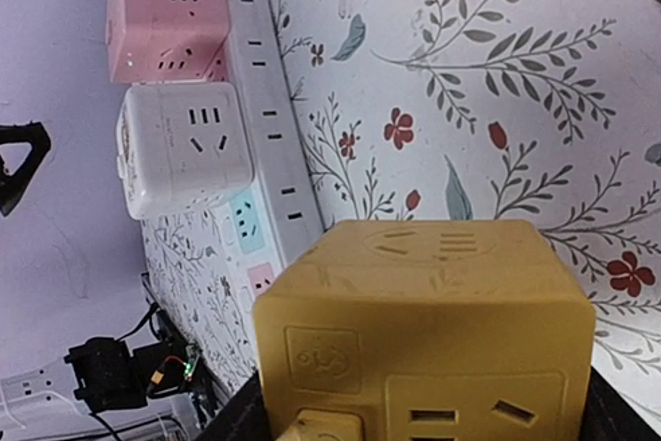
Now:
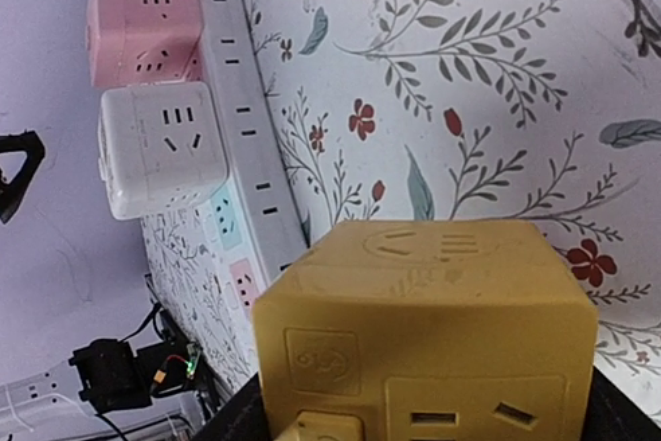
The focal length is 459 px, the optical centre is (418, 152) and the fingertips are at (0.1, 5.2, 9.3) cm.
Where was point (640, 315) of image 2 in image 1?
out of view
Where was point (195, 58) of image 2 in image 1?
[219, 58]
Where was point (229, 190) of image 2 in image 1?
[252, 193]
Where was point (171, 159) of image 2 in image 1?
[196, 160]
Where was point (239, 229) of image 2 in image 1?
[262, 233]
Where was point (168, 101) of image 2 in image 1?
[195, 101]
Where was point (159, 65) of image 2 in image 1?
[181, 63]
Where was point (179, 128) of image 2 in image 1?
[205, 129]
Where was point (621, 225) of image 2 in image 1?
out of view
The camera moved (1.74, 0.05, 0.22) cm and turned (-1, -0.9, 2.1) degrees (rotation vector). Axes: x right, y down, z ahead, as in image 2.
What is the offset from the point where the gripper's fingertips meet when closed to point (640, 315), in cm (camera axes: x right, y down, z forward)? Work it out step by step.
Same point in image 1: out of view, so can't triangulate
Estimated depth ~ 11.0 cm
Right of the camera ~ 6.0 cm
Down from the camera ~ 4.4 cm
Offset = (right, down, depth) - fingertips = (6.0, 4.4, 11.0) - (0.1, 5.2, 9.3) = (5.9, -0.8, 1.7) cm
Would the fingertips close on that exact spot? no
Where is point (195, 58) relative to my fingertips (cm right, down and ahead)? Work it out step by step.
Same point in image 1: (219, 58)
Lens distortion: too large to triangulate
Estimated depth ~ 23.9 cm
Right of the camera ~ -12.8 cm
Down from the camera ~ -5.4 cm
Offset = (right, down, depth) - fingertips = (-12.8, -5.4, 23.9) - (0.1, 5.2, 9.3) = (-12.9, -10.6, 14.6) cm
Would the fingertips close on that exact spot? no
